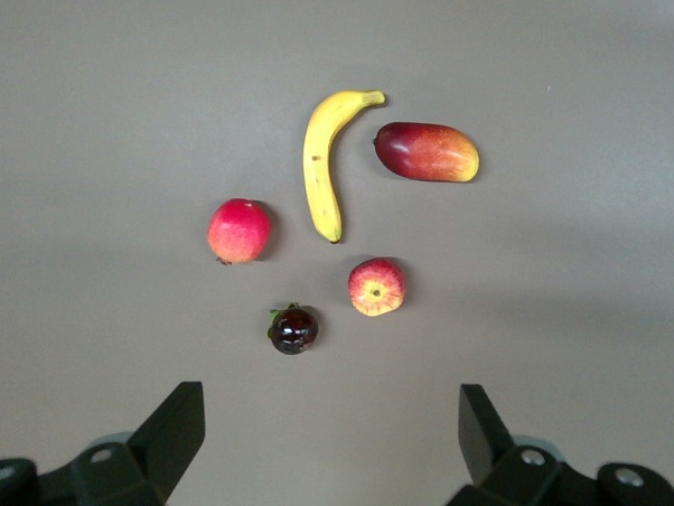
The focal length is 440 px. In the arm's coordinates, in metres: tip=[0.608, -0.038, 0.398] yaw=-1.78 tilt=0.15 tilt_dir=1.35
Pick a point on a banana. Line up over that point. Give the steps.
Banana: at (324, 165)
Spot straight below the gripper: (394, 268)
Offset right in the image ≈ -0.083 m
Offset up in the image ≈ 0.125 m
Image right, in the arm's axes = (cos(yaw), sin(yaw)) = (cos(-1.78), sin(-1.78)) = (-0.208, -0.978)
Image up, in the arm's axes = (-sin(yaw), cos(yaw)) = (0.978, -0.208)
Move = offset right × image right + offset up × image up = -0.083 × (-0.208, -0.978) + 0.125 × (0.978, -0.208) = (0.140, 0.055) m
Target = tip + move = (0.608, -0.038) + (0.140, 0.055) = (0.748, 0.017) m
Distance to move = √(0.140² + 0.055²) = 0.150 m
Lined up already (within 0.02 m)? 0.150 ≥ 0.02, so no
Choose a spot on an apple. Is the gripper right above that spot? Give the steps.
Apple: at (377, 288)
Spot straight below the gripper: (394, 268)
Offset right in the image ≈ -0.018 m
Offset up in the image ≈ -0.020 m
Image right, in the arm's axes = (cos(yaw), sin(yaw)) = (cos(-1.78), sin(-1.78)) = (-0.208, -0.978)
Image up, in the arm's axes = (-sin(yaw), cos(yaw)) = (0.978, -0.208)
Move = offset right × image right + offset up × image up = -0.018 × (-0.208, -0.978) + (-0.020) × (0.978, -0.208) = (-0.016, 0.022) m
Target = tip + move = (0.608, -0.038) + (-0.016, 0.022) = (0.592, -0.016) m
Distance to move = √((-0.016)² + 0.022²) = 0.027 m
Lined up (within 0.02 m)? 0.027 ≥ 0.02, so no
